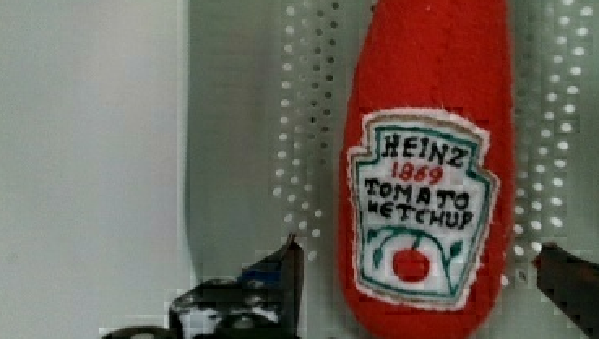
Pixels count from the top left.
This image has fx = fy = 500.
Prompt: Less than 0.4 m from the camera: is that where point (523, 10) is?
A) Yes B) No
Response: A)

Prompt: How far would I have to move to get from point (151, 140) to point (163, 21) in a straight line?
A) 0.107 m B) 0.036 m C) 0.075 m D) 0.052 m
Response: D)

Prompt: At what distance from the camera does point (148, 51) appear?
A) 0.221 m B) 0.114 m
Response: A)

